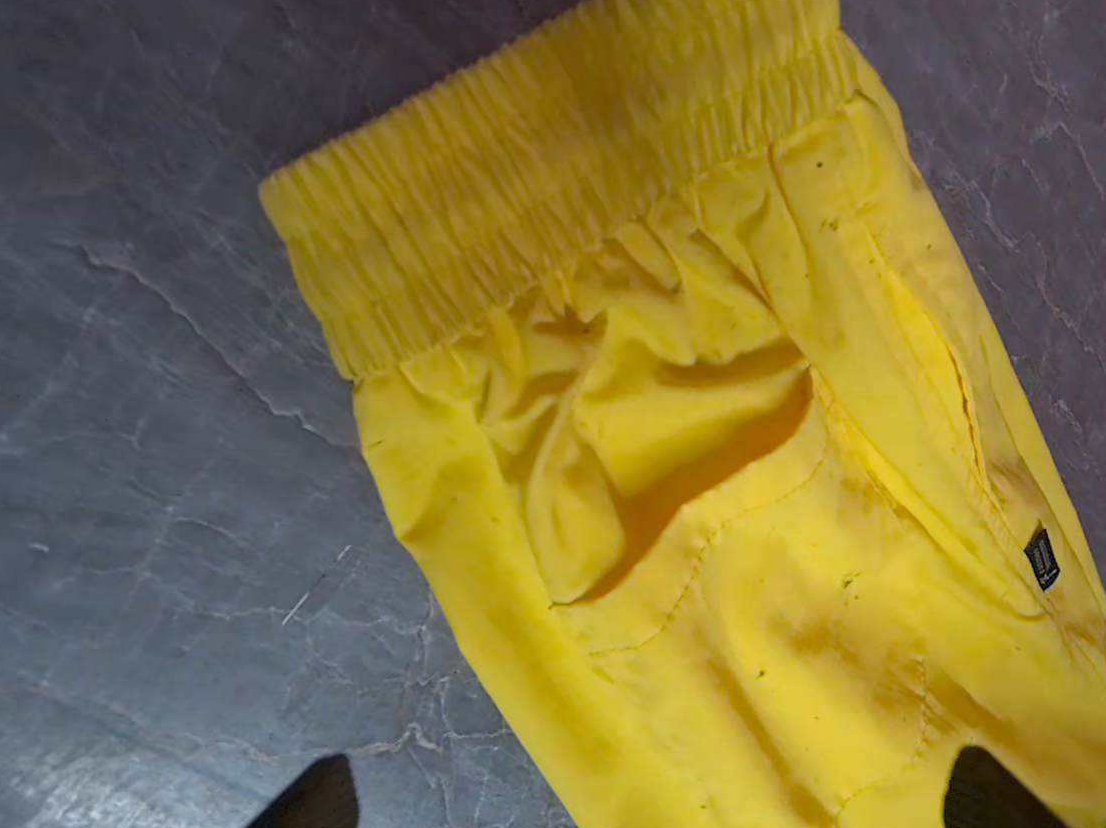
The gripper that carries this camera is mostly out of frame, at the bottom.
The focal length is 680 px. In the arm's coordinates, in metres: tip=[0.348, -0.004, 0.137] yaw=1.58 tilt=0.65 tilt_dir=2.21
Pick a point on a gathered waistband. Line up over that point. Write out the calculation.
Gathered waistband: at (433, 211)
Going straight down, the gripper lands at: (432, 565)
Gap right in the picture ~ -0.004 m
Gap up in the picture ~ 0.087 m
Picture right, in the arm's axes = (cos(yaw), sin(yaw)) = (cos(1.58), sin(1.58)) = (-0.009, 1.000)
Picture up, in the arm's axes = (-sin(yaw), cos(yaw)) = (-1.000, -0.009)
Move = gap right * picture right + gap up * picture up = -0.004 * (-0.009, 1.000) + 0.087 * (-1.000, -0.009) = (-0.087, -0.005) m
Goal = tip + move = (0.348, -0.004) + (-0.087, -0.005) = (0.261, -0.009) m
Distance to move = sqrt((-0.087)**2 + (-0.005)**2) = 0.087 m
Lined up already (within 0.02 m)? 0.087 >= 0.02, so no
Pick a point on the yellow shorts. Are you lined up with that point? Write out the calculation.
Yellow shorts: at (707, 456)
Going straight down, the gripper lands at: (432, 565)
Gap right in the picture ~ 0.078 m
Gap up in the picture ~ 0.024 m
Picture right, in the arm's axes = (cos(yaw), sin(yaw)) = (cos(1.58), sin(1.58)) = (-0.009, 1.000)
Picture up, in the arm's axes = (-sin(yaw), cos(yaw)) = (-1.000, -0.009)
Move = gap right * picture right + gap up * picture up = 0.078 * (-0.009, 1.000) + 0.024 * (-1.000, -0.009) = (-0.025, 0.078) m
Goal = tip + move = (0.348, -0.004) + (-0.025, 0.078) = (0.323, 0.074) m
Distance to move = sqrt((-0.025)**2 + 0.078**2) = 0.082 m
Lined up (within 0.02 m)? 0.082 >= 0.02, so no
